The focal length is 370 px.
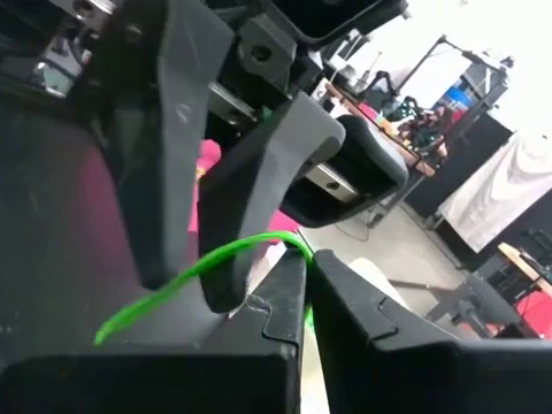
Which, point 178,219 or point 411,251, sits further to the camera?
point 411,251

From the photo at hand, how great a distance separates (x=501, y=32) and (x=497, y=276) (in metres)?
3.117

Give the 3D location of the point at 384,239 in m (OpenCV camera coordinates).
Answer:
(1.089, 0.328, 3.745)

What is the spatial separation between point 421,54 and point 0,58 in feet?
13.758

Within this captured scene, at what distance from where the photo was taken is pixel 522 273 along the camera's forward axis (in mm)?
2461

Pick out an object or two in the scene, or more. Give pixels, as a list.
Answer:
- green band (297,244)

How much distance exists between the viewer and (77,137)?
439mm

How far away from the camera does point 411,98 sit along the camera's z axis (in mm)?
3726

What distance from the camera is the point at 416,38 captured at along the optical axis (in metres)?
3.942

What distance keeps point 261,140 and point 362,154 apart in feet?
0.196

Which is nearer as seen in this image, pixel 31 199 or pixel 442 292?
pixel 31 199

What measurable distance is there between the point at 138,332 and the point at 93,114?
213 mm

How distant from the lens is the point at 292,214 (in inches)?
7.62

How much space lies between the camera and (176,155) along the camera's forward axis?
96 millimetres

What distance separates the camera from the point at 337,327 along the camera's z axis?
78 millimetres

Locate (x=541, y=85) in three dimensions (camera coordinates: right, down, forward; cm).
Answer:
(288.6, -132.1, 400.2)

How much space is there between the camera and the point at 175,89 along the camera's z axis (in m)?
0.102

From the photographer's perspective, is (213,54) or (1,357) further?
(1,357)
